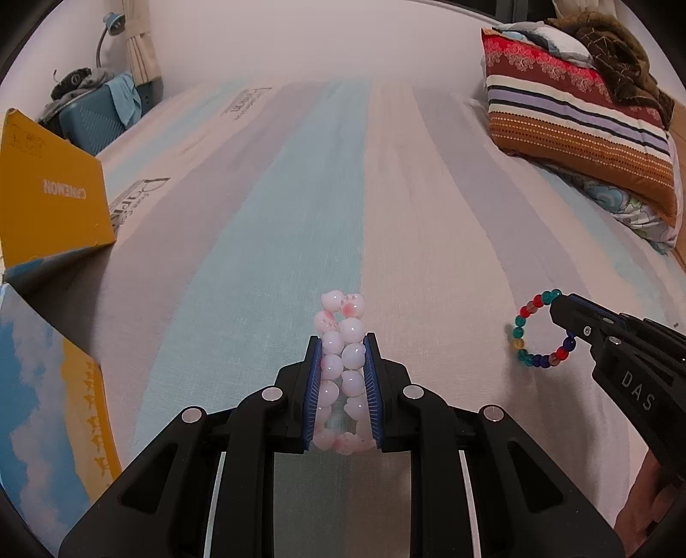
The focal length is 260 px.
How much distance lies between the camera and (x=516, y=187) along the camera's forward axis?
393mm

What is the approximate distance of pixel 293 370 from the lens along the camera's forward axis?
0.298 ft

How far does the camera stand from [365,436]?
89 mm

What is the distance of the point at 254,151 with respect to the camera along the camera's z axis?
41.1cm

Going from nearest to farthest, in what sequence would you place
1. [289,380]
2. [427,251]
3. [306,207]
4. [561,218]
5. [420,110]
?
[289,380] → [427,251] → [306,207] → [561,218] → [420,110]

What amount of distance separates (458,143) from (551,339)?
48.9 cm

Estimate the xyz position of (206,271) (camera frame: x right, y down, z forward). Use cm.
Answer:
(-12.4, -1.0, 22.2)

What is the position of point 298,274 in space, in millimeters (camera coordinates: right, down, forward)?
(-36, -7, 225)

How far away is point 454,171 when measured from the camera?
1.303ft

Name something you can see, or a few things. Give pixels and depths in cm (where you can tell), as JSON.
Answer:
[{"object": "yellow open box", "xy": [52, 197]}, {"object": "blue suitcase", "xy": [89, 119]}, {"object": "pale pink bead bracelet", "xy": [343, 342]}, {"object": "striped bedsheet", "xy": [300, 193], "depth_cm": 31.5}]

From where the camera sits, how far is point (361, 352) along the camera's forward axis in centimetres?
11.1

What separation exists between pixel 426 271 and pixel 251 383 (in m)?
0.17

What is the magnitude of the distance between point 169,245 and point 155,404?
176 millimetres

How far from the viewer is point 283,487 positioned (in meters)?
0.12

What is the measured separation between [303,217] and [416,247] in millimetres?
124

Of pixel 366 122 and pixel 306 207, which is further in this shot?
pixel 366 122

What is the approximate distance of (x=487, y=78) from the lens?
47.7 cm

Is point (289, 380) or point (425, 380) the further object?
point (425, 380)
